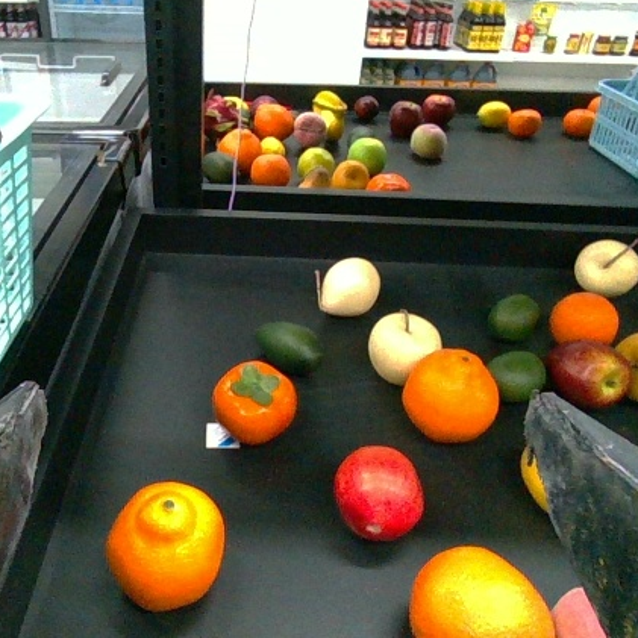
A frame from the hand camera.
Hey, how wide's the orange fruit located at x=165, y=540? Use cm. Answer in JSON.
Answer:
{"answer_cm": 9.0}
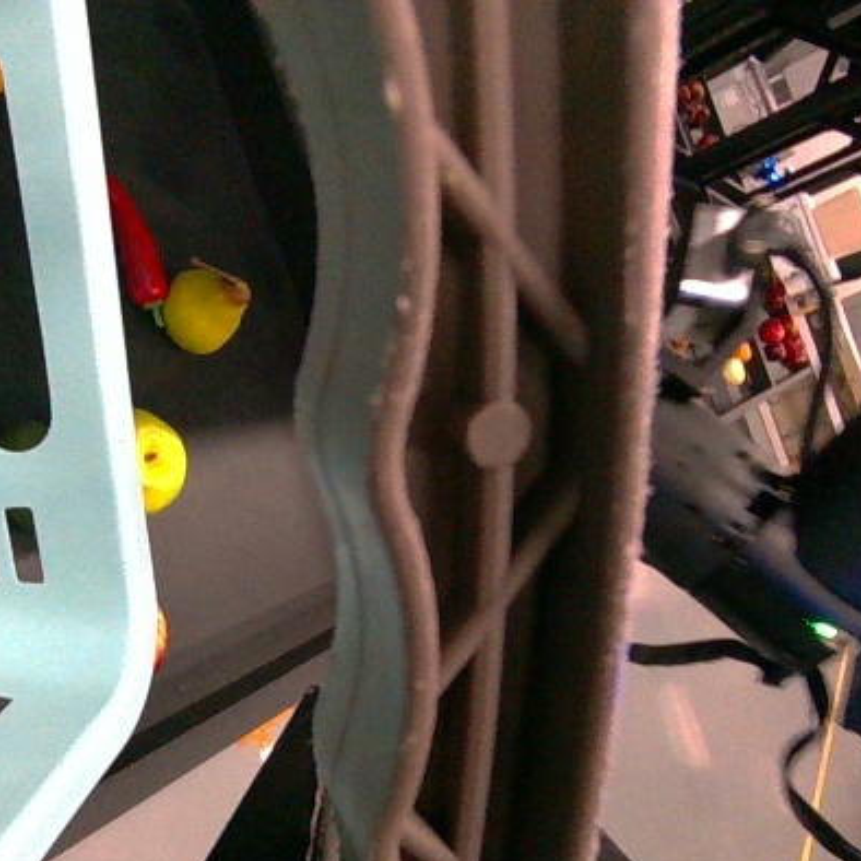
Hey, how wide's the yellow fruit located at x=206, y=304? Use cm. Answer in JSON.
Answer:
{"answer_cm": 6.0}
